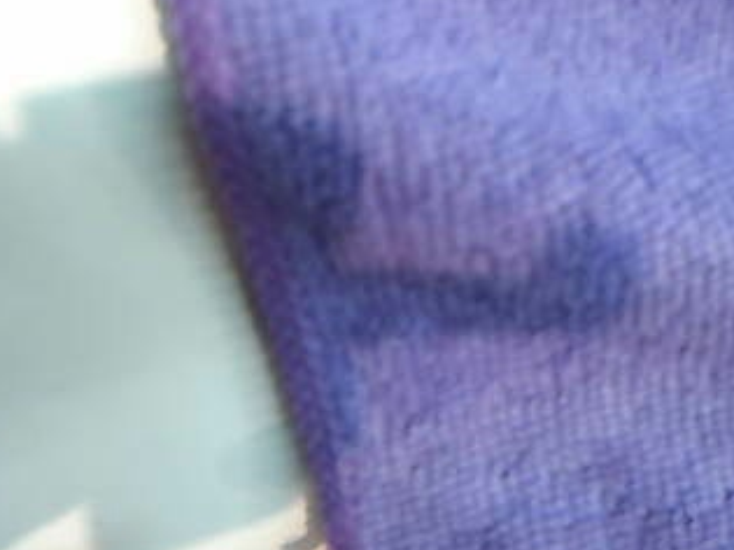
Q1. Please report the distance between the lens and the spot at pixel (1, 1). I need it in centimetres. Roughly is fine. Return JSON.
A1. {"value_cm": 10}

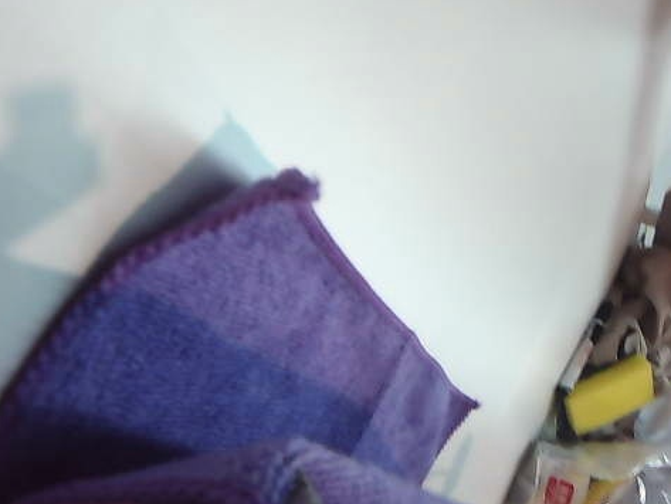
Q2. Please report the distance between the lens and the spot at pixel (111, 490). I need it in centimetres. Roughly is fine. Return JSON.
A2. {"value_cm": 12}

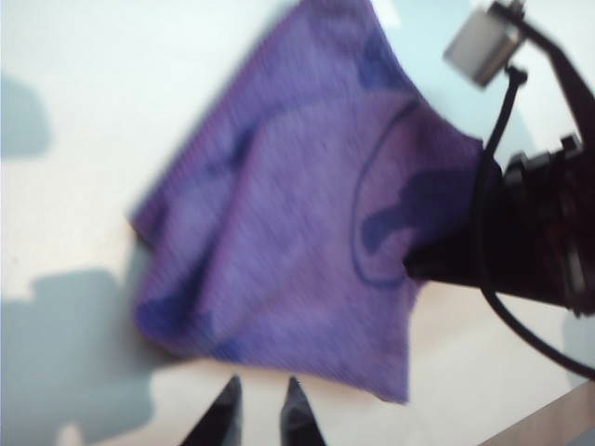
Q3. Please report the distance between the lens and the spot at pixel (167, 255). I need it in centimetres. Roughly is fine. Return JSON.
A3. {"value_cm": 16}

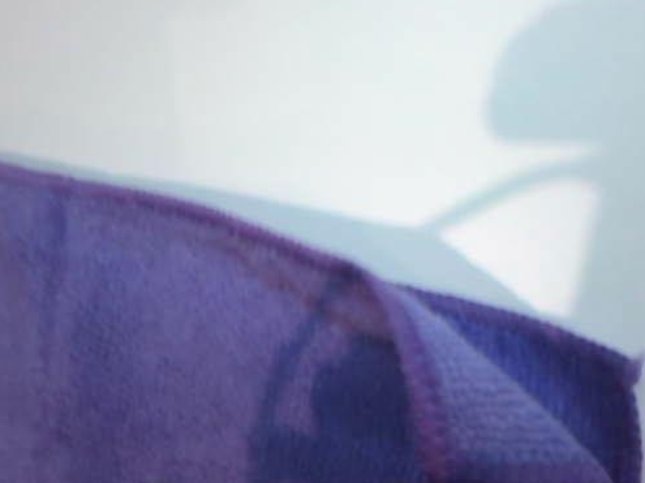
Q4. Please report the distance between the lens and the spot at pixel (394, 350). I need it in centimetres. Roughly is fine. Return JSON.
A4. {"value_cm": 14}

